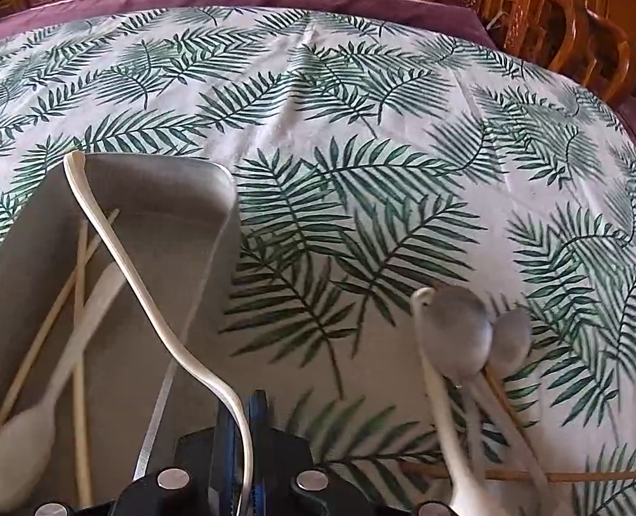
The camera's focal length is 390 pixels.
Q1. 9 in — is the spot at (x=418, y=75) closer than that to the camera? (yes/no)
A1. no

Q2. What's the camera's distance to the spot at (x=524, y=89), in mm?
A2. 432 mm

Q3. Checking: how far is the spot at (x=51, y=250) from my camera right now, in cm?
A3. 20.3 cm

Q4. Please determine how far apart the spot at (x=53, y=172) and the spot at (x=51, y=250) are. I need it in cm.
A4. 5.0 cm

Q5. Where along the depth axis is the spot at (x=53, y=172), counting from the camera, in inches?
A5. 7.5 in

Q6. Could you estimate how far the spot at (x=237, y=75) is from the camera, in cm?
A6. 36.1 cm

